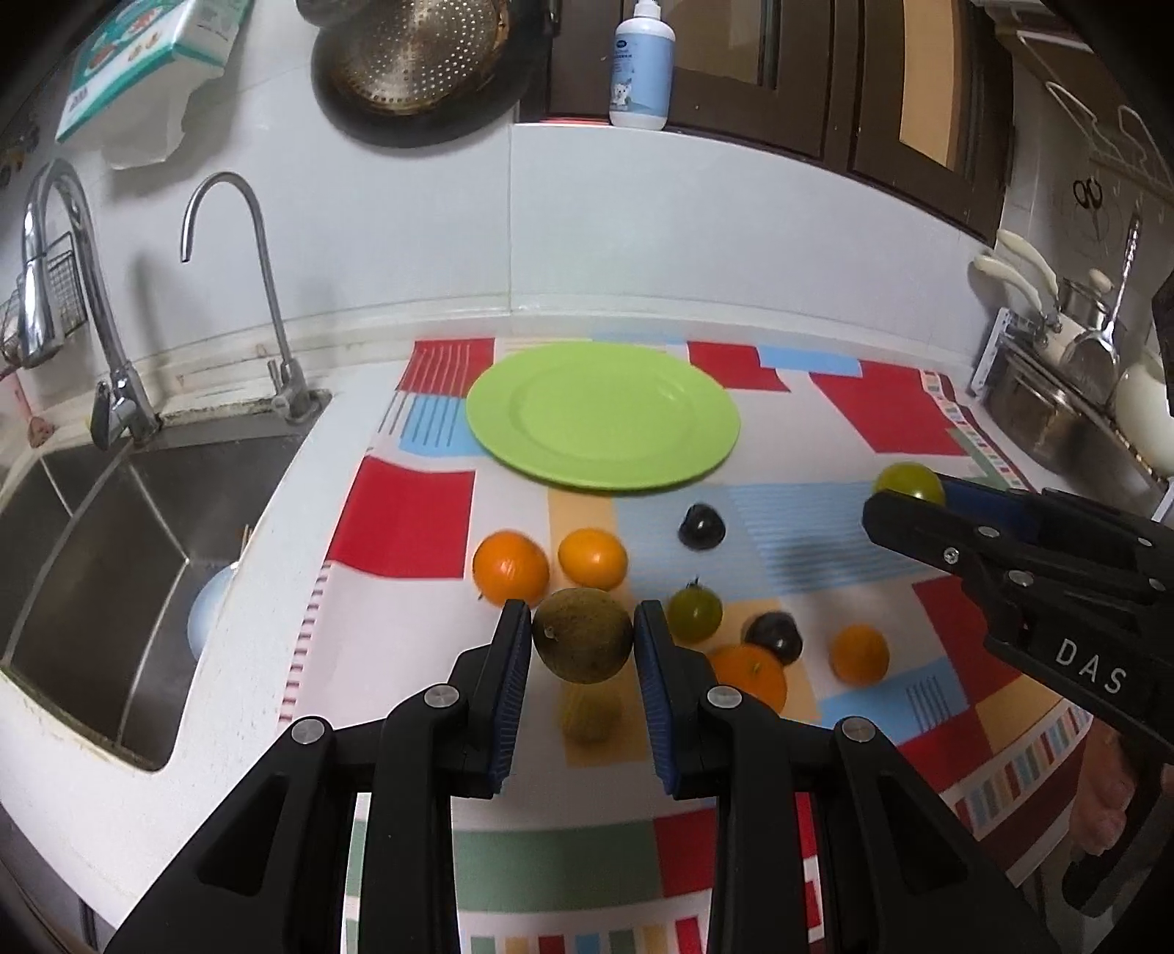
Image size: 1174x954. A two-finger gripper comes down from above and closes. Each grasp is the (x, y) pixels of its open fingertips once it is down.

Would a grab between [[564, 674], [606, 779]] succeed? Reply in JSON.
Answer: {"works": true}

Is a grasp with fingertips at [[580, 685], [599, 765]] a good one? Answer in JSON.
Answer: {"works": true}

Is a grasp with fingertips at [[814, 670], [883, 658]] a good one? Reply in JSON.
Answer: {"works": true}

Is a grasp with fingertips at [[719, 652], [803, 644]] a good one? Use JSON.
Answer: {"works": false, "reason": "misses"}

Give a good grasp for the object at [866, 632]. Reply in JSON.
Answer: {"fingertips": [[818, 628], [884, 702]]}

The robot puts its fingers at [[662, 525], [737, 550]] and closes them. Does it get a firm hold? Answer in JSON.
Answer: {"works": true}

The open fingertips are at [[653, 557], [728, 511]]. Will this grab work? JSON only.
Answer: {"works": true}

